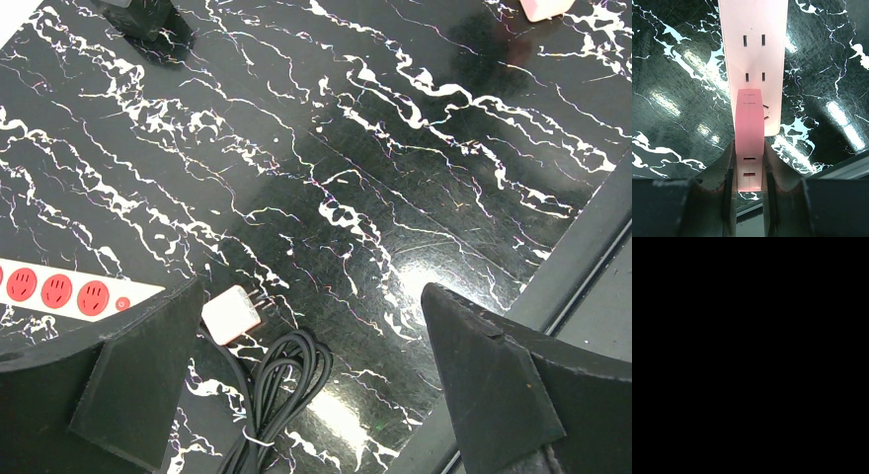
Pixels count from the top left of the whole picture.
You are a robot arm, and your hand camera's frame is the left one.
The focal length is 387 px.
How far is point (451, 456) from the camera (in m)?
0.338
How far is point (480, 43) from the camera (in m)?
0.403
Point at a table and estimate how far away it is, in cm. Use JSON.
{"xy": [415, 148], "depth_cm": 39.3}
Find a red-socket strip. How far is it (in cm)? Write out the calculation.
Location: (60, 289)
Endpoints: (73, 317), (82, 273)
Size in the image = √((82 − 73)² + (317 − 273)²) = 45 px
Actual size ≈ 4.5 cm
Distance = focal length × actual size ÷ size in the image = 387 × 4.5 ÷ 45 = 38.7 cm
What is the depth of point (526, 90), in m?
0.385
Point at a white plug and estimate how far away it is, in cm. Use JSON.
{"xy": [233, 314], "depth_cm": 36.4}
